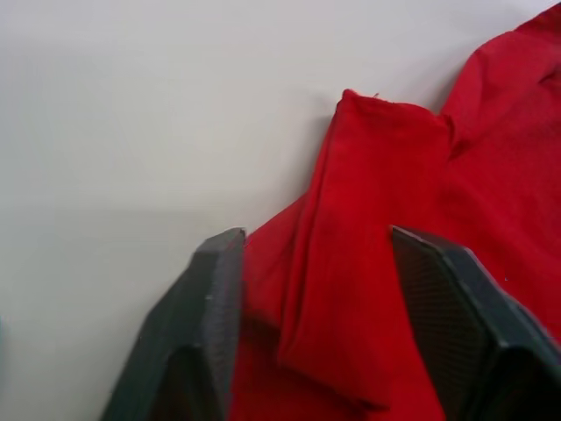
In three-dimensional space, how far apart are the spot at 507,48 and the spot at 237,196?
168 mm
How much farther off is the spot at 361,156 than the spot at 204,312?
67 mm
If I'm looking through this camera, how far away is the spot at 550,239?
152 mm
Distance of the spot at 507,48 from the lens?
179 mm
